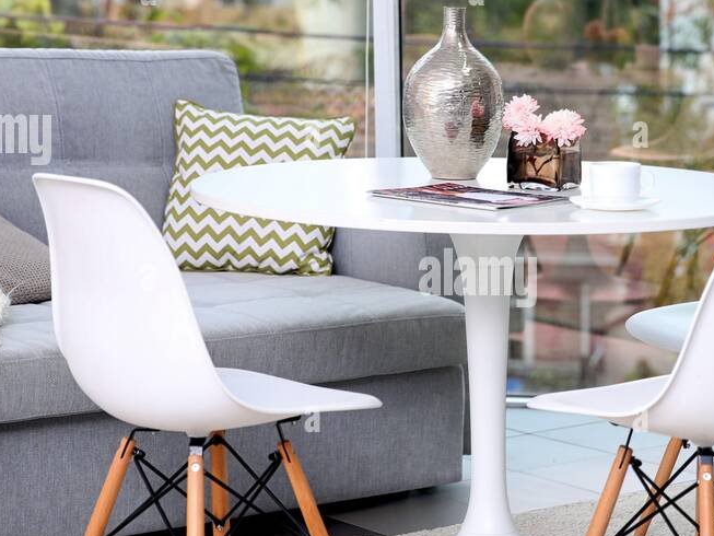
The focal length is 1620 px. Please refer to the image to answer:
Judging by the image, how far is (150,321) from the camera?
2.46m

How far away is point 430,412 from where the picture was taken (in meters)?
3.75

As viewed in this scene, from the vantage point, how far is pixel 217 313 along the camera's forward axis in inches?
139

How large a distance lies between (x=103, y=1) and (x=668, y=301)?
1.87 m

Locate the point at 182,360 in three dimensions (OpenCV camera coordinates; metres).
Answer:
(-0.26, 0.14, 2.46)

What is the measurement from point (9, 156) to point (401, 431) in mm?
1203

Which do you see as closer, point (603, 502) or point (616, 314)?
point (603, 502)

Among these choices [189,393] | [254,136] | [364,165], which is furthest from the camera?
[254,136]

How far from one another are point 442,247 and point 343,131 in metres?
0.43

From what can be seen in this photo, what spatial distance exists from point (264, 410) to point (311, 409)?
0.40 ft

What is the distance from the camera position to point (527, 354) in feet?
16.0

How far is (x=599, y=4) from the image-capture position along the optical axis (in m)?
4.66

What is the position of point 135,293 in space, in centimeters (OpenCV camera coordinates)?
(-33, 4, 246)

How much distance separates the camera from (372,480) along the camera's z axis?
3.67 m

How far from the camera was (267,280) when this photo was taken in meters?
3.93

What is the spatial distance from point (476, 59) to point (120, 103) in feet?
4.69

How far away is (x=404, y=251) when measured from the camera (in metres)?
3.91

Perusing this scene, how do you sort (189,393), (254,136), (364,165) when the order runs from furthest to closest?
(254,136) > (364,165) > (189,393)

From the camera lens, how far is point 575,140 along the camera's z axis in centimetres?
296

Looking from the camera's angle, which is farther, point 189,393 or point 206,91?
point 206,91

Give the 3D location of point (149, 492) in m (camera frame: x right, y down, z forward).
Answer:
(-0.43, 0.47, 3.40)

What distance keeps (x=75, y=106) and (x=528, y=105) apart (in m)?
1.58

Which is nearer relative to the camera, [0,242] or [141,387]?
[141,387]
